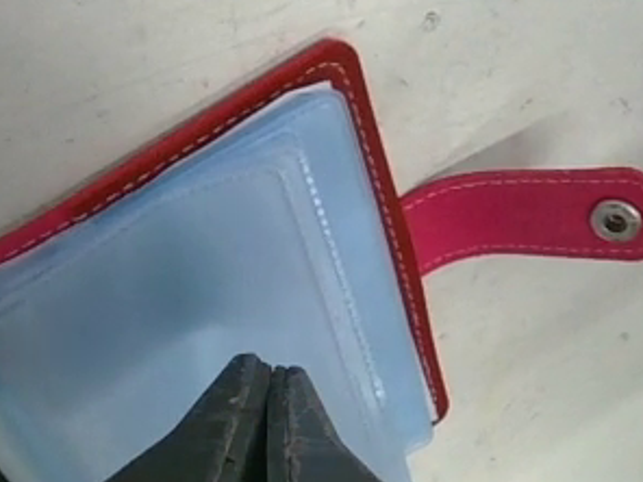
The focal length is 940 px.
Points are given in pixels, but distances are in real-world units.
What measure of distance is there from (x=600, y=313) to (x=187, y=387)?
0.432ft

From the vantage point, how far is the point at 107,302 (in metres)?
0.156

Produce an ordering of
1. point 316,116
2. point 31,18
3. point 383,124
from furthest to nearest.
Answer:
point 383,124
point 316,116
point 31,18

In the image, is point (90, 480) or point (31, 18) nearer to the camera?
point (31, 18)

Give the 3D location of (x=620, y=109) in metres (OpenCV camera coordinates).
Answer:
(0.071, -0.031, 0.226)

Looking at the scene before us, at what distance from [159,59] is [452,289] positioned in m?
0.096

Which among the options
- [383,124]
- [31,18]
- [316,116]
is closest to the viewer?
[31,18]

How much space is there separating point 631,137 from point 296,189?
4.05 inches

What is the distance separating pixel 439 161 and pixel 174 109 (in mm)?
64

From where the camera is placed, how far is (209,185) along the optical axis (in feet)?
0.522

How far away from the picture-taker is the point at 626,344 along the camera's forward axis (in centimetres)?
27.2

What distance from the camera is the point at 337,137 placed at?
169 mm

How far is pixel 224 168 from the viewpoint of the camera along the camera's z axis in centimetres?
15.9

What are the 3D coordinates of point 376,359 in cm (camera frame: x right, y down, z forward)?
(1.2, 2.6, 20.2)

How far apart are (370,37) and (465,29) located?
24 millimetres

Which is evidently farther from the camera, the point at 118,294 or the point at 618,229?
the point at 618,229

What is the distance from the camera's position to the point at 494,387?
0.243 m

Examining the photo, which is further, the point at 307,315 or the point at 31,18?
the point at 307,315

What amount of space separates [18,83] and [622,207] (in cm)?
11.3

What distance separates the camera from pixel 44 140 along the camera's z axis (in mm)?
146

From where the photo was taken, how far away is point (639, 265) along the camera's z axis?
260 mm

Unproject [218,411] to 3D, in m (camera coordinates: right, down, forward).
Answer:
(-0.013, 0.021, 0.117)

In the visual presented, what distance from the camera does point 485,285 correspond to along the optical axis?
0.224 meters
